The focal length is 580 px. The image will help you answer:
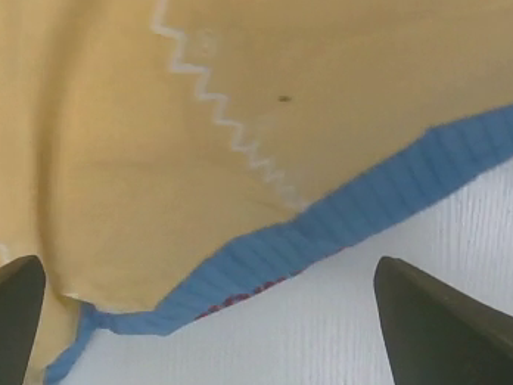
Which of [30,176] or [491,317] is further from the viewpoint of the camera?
[30,176]

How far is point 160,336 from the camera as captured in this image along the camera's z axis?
1.347 ft

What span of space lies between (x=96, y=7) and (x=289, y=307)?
0.799ft

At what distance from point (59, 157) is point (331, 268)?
0.671 feet

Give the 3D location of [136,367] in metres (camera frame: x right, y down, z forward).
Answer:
(-0.089, 0.130, 0.416)

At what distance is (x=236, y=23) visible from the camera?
0.722 ft

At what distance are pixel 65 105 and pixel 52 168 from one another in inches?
1.15

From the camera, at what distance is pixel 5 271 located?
4.93 inches

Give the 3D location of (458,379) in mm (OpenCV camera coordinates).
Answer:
(36, 33, 103)

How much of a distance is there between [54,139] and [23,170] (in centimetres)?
1.9

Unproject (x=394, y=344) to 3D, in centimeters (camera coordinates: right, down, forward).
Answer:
(3.3, 3.6, 13.9)

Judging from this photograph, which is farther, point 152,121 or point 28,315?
point 152,121

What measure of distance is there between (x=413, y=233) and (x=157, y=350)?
0.646ft

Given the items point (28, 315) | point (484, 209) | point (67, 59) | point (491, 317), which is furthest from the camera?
point (484, 209)

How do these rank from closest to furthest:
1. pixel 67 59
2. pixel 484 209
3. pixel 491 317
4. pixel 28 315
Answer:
pixel 491 317, pixel 28 315, pixel 67 59, pixel 484 209

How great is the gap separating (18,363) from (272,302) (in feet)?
0.897

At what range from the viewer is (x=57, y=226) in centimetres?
25.7

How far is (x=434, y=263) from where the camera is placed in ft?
1.209

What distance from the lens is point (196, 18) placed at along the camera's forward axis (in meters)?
0.218

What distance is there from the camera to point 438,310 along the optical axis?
0.372ft

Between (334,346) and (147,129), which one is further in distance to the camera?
(334,346)

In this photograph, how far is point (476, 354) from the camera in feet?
0.318

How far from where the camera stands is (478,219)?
14.24 inches
